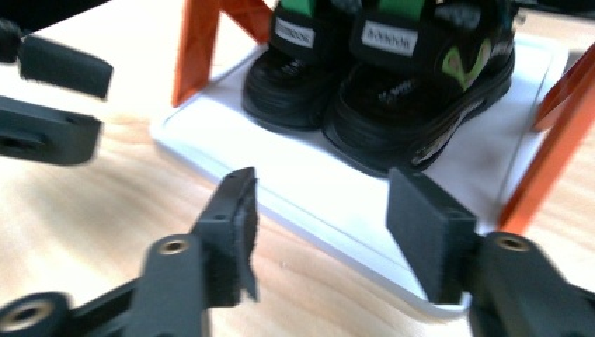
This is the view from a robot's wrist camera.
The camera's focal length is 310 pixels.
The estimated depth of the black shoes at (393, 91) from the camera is 18.1 cm.
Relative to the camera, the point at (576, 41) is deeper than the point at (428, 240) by 19.6 cm.
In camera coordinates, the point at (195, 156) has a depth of 21.7 cm.
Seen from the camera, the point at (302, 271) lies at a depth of 16.4 cm.
